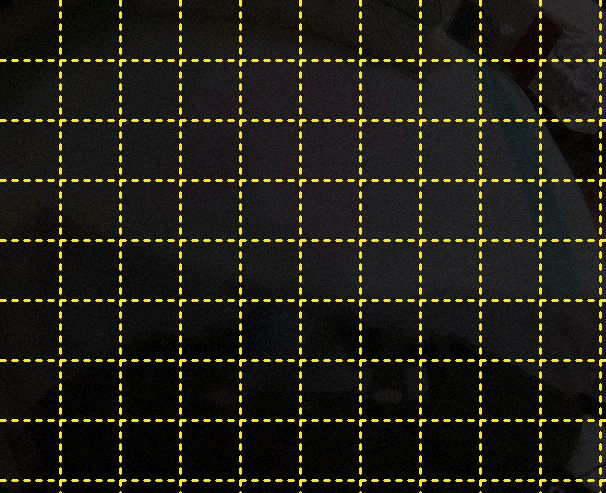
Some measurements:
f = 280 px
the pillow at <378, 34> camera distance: 14 inches
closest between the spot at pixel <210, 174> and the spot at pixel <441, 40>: The spot at pixel <210, 174>
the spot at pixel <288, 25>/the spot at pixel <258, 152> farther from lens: The spot at pixel <288, 25>
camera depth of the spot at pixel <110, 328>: 5 inches
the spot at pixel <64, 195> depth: 6 inches
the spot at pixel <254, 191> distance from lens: 8 inches
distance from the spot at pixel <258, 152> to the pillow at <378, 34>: 13 inches
